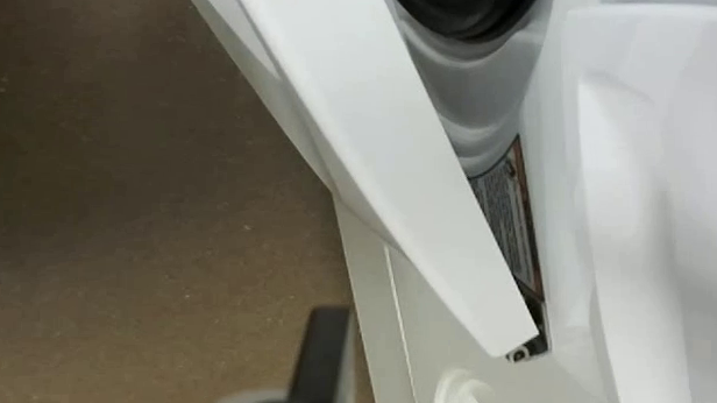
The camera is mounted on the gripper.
How much more distant from the viewpoint is the spot at (40, 359) than the spot at (598, 28)? Answer in inches. Format: JSON
=> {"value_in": 28.4}
What's the distance from my viewpoint to the spot at (322, 350)? Answer in inches. Format: JSON
=> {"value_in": 5.3}
Please compute the straight-line distance between the spot at (672, 382) and the spot at (652, 292). Answer in inches. Format: JSON
=> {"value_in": 1.0}
Tell me the distance from the camera to the spot at (16, 34). Answer in inches. Format: JSON
=> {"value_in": 34.5}
is the spot at (652, 292) further away than 20 in from cam
Format: JSON
=> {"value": false}
Of the spot at (672, 382) and the spot at (83, 313), which lies nearer to the camera? Format: JSON
=> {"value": "spot at (672, 382)"}
